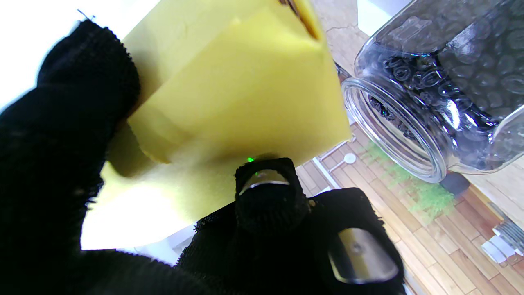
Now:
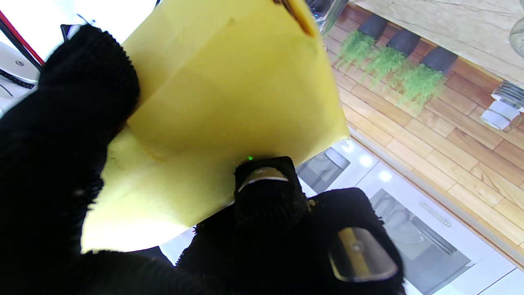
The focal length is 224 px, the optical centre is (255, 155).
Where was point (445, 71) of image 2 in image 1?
[456, 195]
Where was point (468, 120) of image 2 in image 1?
[470, 245]
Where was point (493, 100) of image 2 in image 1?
[494, 234]
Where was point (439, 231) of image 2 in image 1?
out of view
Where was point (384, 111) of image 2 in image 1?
[397, 212]
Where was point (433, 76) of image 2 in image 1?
[445, 195]
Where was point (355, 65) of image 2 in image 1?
[379, 162]
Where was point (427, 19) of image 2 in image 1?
hidden
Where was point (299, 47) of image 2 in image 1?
moved
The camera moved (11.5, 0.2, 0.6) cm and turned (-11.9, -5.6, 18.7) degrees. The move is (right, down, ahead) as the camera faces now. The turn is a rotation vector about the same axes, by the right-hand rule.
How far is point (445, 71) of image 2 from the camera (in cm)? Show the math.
Same point in image 1: (456, 195)
Lens distortion: small
Without the rotation = (456, 195) rotated by (11.9, 5.6, -18.7) degrees = (498, 72)
Disparity in x = 498 - 445 = 53 px
Pixels from centre = 498 - 255 = 243 px
Depth = (focal length × move right - pixels from centre × move ahead) / disparity = (224 × 11.5 - 243 × 0.6) / 53 = (2576 - 145.8) / 53 = 2430.2 / 53 = 45.9 cm
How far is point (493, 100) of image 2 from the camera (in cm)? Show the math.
Same point in image 1: (494, 234)
Lens distortion: too large to triangulate
Estimated depth ≈ 42.1 cm
